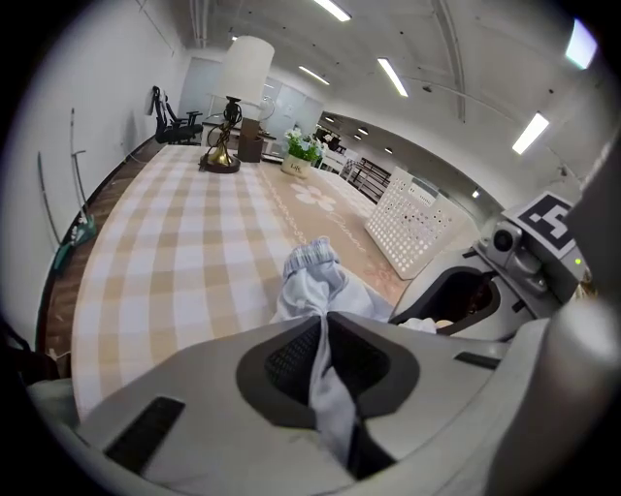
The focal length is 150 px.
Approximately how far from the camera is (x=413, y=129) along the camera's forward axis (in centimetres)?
308.5

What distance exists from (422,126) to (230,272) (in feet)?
16.844

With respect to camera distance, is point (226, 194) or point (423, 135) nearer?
point (226, 194)

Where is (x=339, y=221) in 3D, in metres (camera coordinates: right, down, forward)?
(0.051, -0.066, 0.437)

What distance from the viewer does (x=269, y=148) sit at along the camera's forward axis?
1.442 m

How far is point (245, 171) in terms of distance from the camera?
0.422m

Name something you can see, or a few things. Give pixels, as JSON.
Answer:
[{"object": "cloth", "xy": [315, 286]}]

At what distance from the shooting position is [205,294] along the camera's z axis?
0.453 ft

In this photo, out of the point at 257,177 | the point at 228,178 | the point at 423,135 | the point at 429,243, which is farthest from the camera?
the point at 423,135

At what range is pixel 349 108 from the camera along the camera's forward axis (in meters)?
4.079

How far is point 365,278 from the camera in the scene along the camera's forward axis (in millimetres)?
292

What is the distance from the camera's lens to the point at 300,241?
0.946 ft

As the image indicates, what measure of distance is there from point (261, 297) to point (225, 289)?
0.046 m

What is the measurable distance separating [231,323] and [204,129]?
1.749 meters

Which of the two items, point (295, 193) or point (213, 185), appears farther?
point (295, 193)

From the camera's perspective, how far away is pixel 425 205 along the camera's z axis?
0.299 m

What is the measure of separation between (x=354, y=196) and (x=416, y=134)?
172.75 inches

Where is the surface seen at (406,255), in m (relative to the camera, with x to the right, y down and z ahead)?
(0.212, 0.031, 0.341)
